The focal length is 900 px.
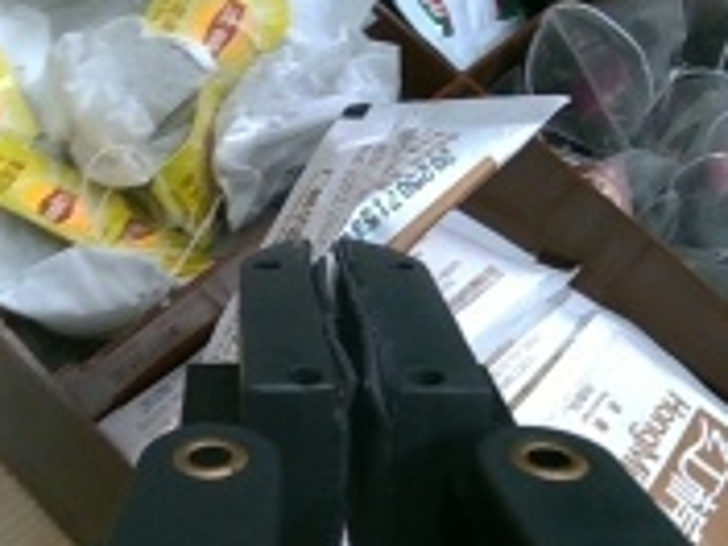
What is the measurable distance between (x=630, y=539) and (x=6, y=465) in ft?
0.50

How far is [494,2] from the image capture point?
0.26m

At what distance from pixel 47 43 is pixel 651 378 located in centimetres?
15.7

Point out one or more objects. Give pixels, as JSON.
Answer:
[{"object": "white sachet", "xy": [403, 163]}]

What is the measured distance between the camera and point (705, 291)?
21.2cm

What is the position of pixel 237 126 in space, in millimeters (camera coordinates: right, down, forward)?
(-26, -30, 180)

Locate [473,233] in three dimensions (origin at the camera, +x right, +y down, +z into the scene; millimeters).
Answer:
(27, -10, 233)

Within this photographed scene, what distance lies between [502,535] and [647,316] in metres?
0.16

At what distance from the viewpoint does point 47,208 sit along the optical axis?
171mm

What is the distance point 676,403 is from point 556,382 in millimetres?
28

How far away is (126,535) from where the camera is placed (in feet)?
0.20

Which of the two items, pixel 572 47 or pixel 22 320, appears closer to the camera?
pixel 22 320

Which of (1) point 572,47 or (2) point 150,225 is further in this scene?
(1) point 572,47

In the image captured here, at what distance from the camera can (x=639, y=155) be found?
240 mm

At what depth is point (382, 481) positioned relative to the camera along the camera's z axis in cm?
8.0

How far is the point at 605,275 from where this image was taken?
0.22m

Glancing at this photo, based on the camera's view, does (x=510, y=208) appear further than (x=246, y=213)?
Yes

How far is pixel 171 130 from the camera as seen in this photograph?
179 millimetres
